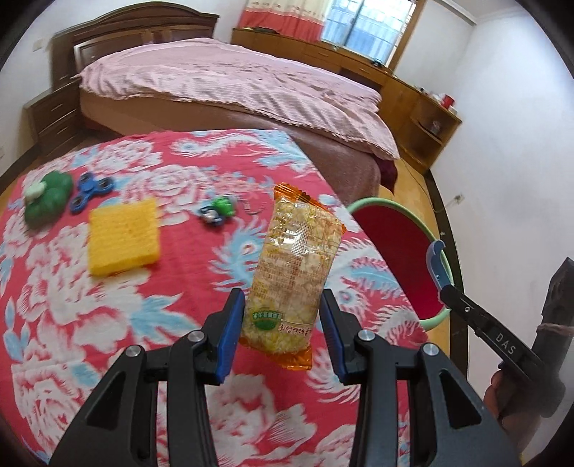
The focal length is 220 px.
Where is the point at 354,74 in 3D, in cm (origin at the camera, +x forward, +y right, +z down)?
(214.1, 89.9, -208.0)

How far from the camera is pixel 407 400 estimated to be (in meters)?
0.149

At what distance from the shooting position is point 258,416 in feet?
0.412

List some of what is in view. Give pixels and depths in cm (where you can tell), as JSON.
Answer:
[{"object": "snack packet", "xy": [292, 276], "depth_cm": 11.4}, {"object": "green toy", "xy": [46, 198]}, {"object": "red flowered tablecloth", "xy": [172, 287], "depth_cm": 17.1}, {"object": "small green car", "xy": [219, 210], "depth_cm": 22.0}, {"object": "blue spinner", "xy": [90, 190]}, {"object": "yellow sponge", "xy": [123, 237], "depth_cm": 16.8}]

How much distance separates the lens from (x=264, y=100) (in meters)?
0.684

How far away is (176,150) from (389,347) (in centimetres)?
34.4

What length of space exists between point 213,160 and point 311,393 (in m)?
0.303

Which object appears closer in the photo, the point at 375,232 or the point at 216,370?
the point at 216,370

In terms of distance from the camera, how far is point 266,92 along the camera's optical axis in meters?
0.689

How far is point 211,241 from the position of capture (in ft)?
0.691

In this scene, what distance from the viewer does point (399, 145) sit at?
210.4 cm

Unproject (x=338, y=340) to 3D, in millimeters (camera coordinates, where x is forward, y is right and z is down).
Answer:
(79, 21, 40)

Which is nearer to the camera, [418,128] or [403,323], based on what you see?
[403,323]

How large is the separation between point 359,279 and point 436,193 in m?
1.985

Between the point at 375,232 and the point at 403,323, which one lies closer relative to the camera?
the point at 403,323

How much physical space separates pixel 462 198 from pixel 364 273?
1.639 metres

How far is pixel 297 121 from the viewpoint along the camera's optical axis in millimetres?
666

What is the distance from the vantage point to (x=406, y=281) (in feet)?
1.378
